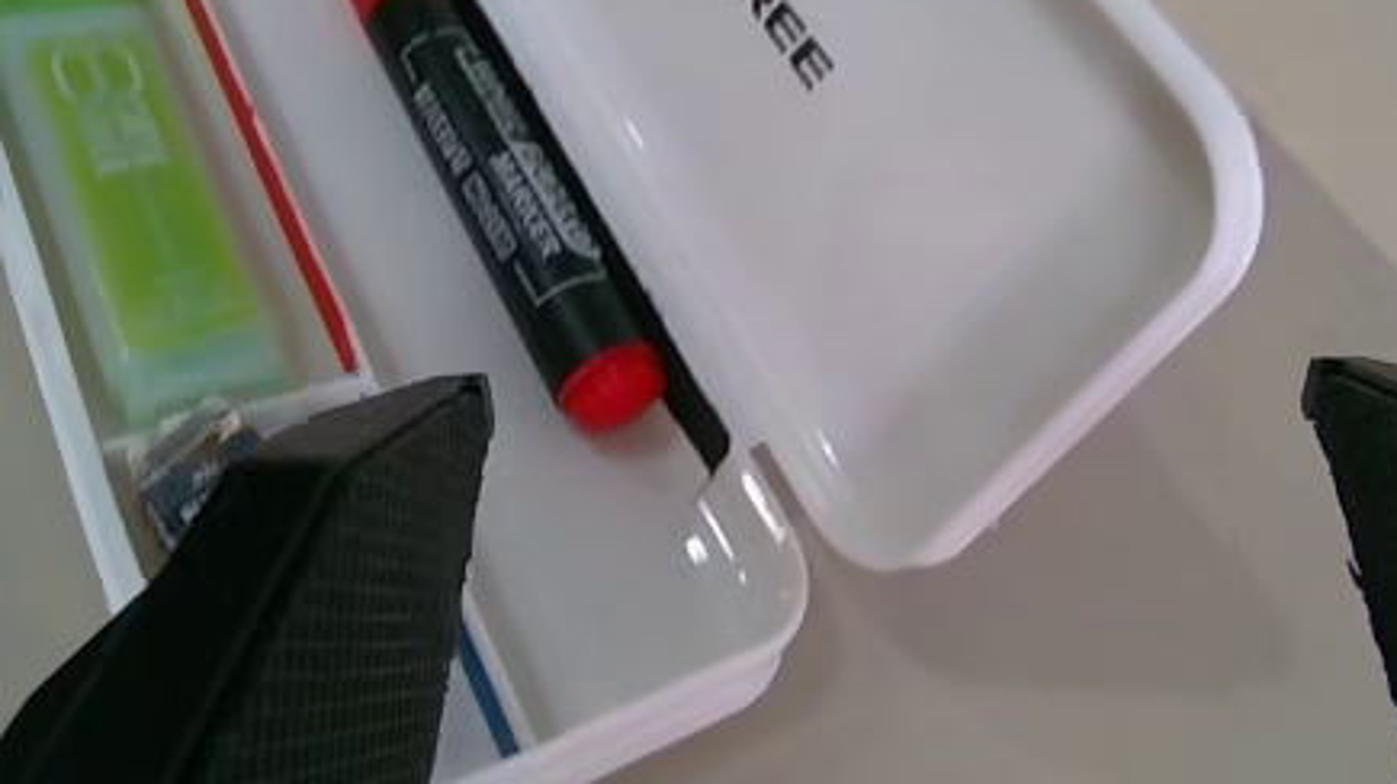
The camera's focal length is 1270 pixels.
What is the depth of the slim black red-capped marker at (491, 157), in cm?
20.8
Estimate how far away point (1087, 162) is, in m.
0.146
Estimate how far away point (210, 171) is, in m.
0.199
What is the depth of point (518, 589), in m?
0.178
